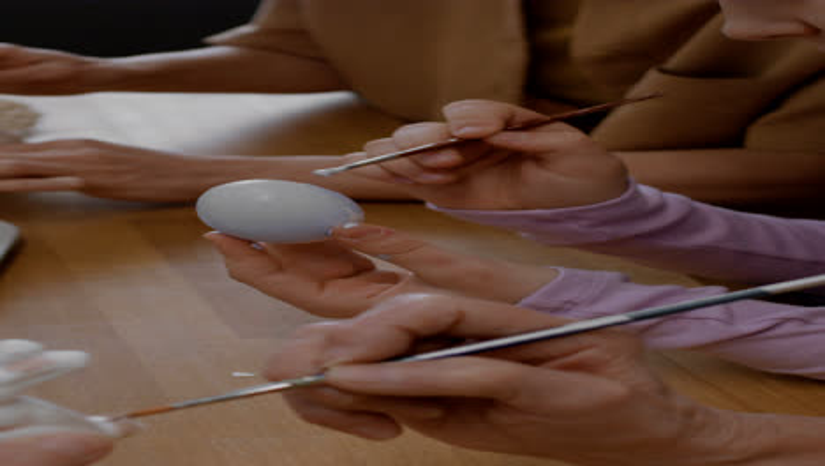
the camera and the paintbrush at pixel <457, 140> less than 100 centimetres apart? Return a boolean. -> true
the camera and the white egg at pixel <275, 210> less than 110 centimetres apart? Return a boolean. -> true
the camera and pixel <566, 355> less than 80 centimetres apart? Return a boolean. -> true
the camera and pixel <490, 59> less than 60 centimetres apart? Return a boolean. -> false
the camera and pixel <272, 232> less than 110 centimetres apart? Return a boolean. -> true
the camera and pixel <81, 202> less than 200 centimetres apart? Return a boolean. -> true
